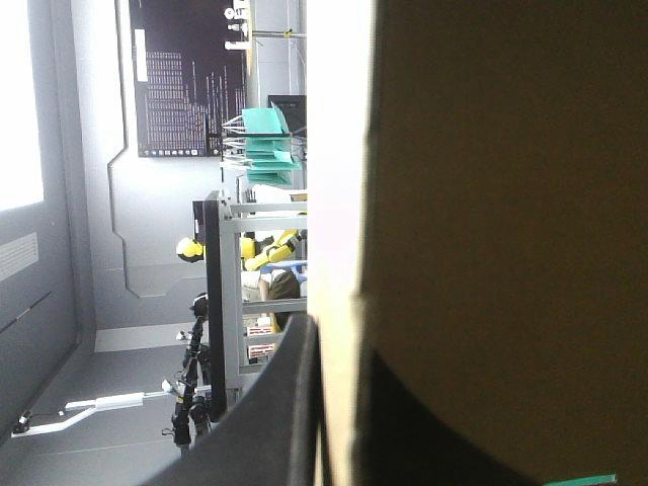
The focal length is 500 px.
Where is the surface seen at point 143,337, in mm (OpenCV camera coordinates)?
(-2124, 1441, 6052)

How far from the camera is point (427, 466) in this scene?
2.40 inches

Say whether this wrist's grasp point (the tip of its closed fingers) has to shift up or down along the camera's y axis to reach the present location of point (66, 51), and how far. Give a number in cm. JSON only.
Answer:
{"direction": "up", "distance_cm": 192.0}

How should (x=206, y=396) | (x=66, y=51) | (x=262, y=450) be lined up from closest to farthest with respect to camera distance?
(x=262, y=450) → (x=206, y=396) → (x=66, y=51)

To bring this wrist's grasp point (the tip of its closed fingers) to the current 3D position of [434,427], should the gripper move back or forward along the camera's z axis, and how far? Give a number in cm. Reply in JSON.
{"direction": "back", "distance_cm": 4.9}

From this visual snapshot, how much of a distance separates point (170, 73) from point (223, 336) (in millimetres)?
4733

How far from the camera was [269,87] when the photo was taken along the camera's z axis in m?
6.08

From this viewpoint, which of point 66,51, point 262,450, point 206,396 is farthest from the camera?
point 66,51

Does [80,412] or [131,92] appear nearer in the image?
[80,412]

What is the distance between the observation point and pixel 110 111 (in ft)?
19.26

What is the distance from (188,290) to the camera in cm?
617.9

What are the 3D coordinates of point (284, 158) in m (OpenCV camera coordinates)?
(-0.296, -0.488, 4.088)

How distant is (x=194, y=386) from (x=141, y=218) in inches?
165.67

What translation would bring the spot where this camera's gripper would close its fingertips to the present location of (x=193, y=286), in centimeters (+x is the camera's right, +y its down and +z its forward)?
(-155.6, 80.8, 605.7)

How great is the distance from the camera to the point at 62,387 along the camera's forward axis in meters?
5.00

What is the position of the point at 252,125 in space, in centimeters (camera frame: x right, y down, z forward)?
(-58.8, -81.1, 436.2)

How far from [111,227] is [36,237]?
1.01m

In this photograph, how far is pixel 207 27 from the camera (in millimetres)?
5960

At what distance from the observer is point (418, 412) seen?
75mm

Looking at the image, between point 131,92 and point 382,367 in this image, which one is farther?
point 131,92

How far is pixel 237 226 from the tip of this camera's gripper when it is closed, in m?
1.77

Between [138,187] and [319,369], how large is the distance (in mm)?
6294

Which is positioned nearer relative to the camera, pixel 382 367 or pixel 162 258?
pixel 382 367

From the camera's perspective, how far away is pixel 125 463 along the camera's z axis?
3884mm

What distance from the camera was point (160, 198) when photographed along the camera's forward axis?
237.95 inches

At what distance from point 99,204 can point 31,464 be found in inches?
116.97

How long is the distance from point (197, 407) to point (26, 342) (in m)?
3.37
